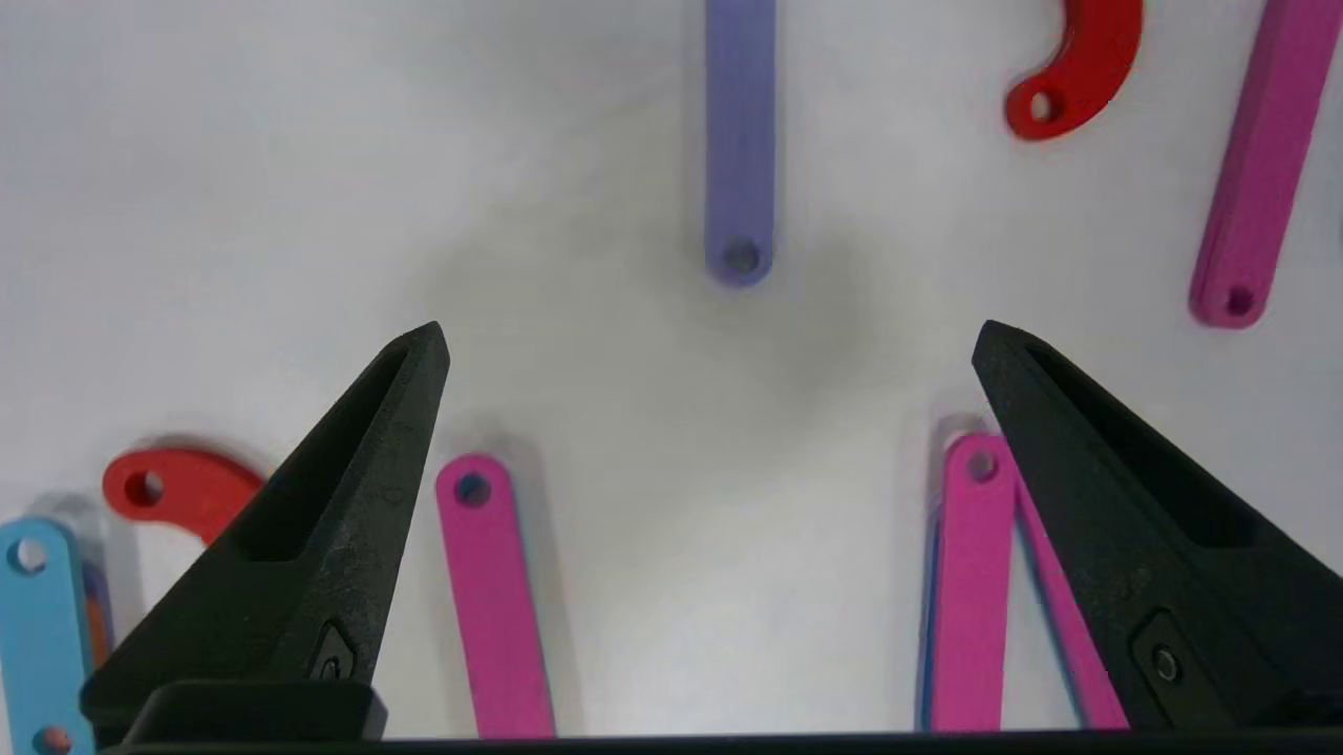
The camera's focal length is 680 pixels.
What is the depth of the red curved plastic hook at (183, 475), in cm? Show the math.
Real span ≈ 2.1 cm
Opposite edges: (168, 523), (193, 449)
Apparent span = sqrt((193 - 168)^2 + (523 - 449)^2) = 78 px
Distance = focal length * real span / apparent span = 680 * 2.1 / 78 = 18.3 cm
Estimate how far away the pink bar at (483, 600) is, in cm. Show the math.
Real span ≈ 2.0 cm
Opposite edges: (456, 605), (529, 592)
Apparent span = sqrt((529 - 456)^2 + (605 - 592)^2) = 74 px
Distance = focal length * real span / apparent span = 680 * 2.0 / 74 = 18.4 cm
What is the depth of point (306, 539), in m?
0.079
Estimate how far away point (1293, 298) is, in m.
0.206
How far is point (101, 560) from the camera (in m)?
0.185
